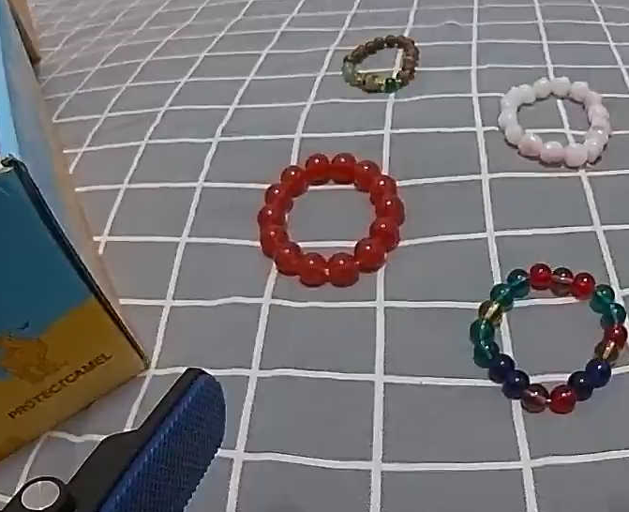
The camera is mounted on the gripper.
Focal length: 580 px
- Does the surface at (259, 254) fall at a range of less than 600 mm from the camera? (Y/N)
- Y
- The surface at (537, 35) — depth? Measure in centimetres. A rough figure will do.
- 37 cm
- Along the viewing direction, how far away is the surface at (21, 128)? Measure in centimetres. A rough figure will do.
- 18 cm
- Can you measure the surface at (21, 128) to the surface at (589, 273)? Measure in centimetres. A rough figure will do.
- 23 cm
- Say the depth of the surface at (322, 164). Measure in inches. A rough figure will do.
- 12 in
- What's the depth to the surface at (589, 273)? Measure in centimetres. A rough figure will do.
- 22 cm
